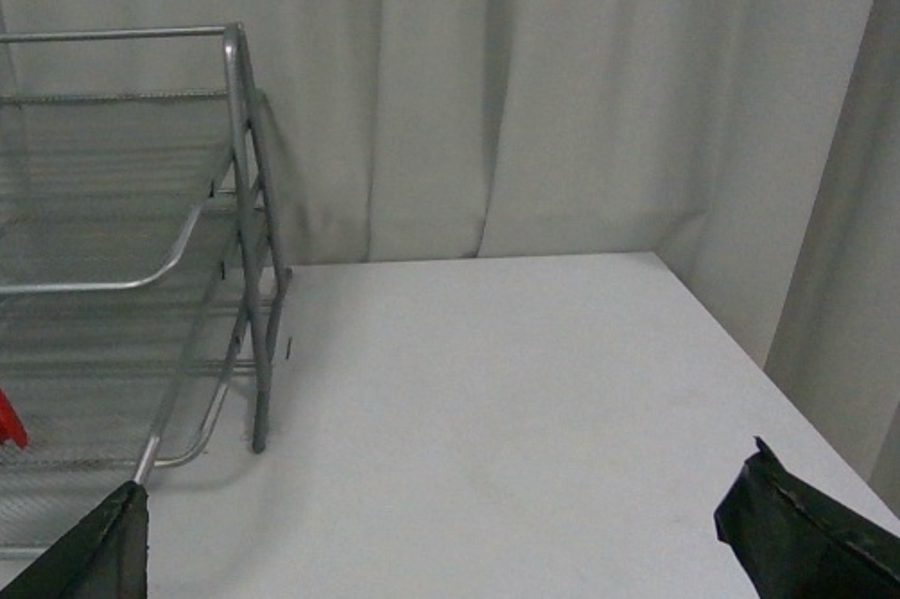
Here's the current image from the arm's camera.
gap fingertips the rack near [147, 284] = 31 cm
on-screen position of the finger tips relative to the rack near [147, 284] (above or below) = below
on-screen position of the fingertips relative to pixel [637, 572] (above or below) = above
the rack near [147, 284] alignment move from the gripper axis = left 12 cm; down 10 cm
